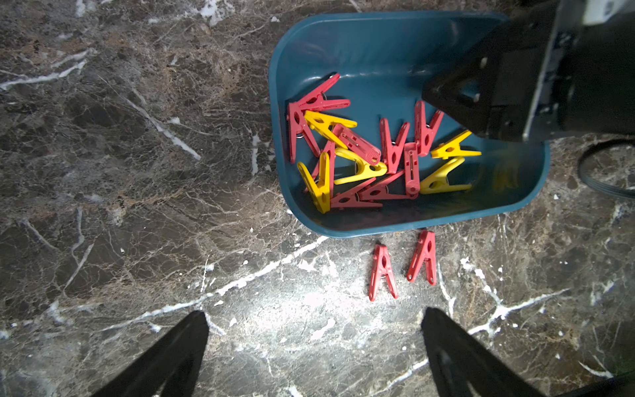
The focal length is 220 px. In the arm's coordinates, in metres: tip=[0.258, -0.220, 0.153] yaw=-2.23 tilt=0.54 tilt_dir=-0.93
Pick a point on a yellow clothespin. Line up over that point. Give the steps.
Yellow clothespin: pixel (367, 171)
Going straight down, the gripper lands at: (291, 250)
Gap right in the picture ≈ 0.075 m
Gap up in the picture ≈ 0.076 m
Picture right, in the arm's axes = (cos(yaw), sin(yaw)) = (cos(-2.23), sin(-2.23)) = (-0.612, -0.790)
Picture up, in the arm's axes = (-sin(yaw), cos(yaw)) = (0.790, -0.612)
Move = gap right * picture right + gap up * picture up = 0.075 * (-0.612, -0.790) + 0.076 * (0.790, -0.612) = (0.014, -0.106) m
New position = tip + move = (0.258, -0.220) + (0.014, -0.106) = (0.272, -0.326) m
Length of the move = sqrt(0.014^2 + (-0.106)^2) = 0.107 m
Already lined up (within 0.02 m)? 0.107 >= 0.02, so no
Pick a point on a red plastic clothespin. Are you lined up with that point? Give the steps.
Red plastic clothespin: pixel (424, 131)
Going straight down, the gripper lands at: (291, 250)
Gap right in the picture ≈ 0.141 m
Gap up in the picture ≈ 0.118 m
Picture right, in the arm's axes = (cos(yaw), sin(yaw)) = (cos(-2.23), sin(-2.23)) = (-0.612, -0.790)
Picture up, in the arm's axes = (-sin(yaw), cos(yaw)) = (0.790, -0.612)
Move = gap right * picture right + gap up * picture up = 0.141 * (-0.612, -0.790) + 0.118 * (0.790, -0.612) = (0.007, -0.184) m
New position = tip + move = (0.258, -0.220) + (0.007, -0.184) = (0.265, -0.404) m
Length of the move = sqrt(0.007^2 + (-0.184)^2) = 0.184 m
Lined up (within 0.02 m)? 0.184 >= 0.02, so no
